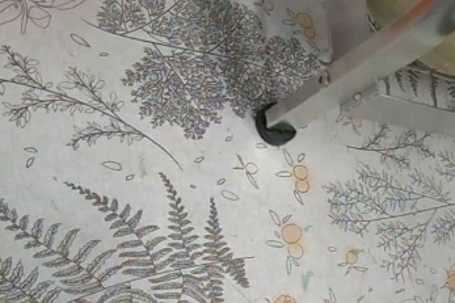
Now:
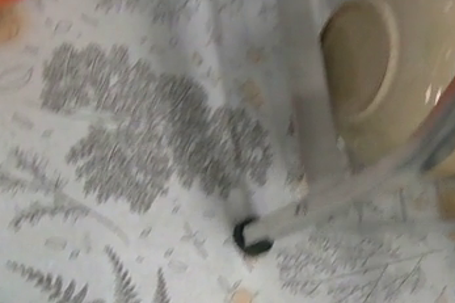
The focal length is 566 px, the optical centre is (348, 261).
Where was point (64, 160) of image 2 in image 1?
[120, 83]
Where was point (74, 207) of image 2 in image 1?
[129, 132]
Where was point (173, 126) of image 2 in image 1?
[227, 54]
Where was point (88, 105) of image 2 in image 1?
[143, 28]
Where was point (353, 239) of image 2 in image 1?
[403, 180]
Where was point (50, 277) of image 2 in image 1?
[106, 199]
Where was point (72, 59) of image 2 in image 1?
out of view
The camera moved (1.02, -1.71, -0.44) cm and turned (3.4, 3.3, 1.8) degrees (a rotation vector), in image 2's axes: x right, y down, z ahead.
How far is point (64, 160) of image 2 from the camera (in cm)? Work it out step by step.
Match in image 1: (120, 83)
Lens distortion: small
Without the rotation = (120, 83) rotated by (-3.4, -3.3, -1.8) degrees = (80, 123)
Parallax in y = 123 - 160 = -37 px
Pixels from centre = 123 - 261 = -138 px
Depth = (focal length · move down - pixels from centre · move ahead) / parallax = (566 · (-1.71) - (-138) · (-0.44)) / (-37) = (-967.86 - 60.72) / (-37) = -1028.58 / (-37) = 27.8 cm
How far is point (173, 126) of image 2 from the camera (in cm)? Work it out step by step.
Match in image 1: (227, 54)
Lens distortion: small
Without the rotation = (227, 54) rotated by (-3.4, -3.3, -1.8) degrees = (189, 93)
Parallax in y = 93 - 126 = -33 px
Pixels from centre = 93 - 261 = -168 px
Depth = (focal length · move down - pixels from centre · move ahead) / parallax = (566 · (-1.71) - (-168) · (-0.44)) / (-33) = (-967.86 - 73.92) / (-33) = -1041.78 / (-33) = 31.6 cm
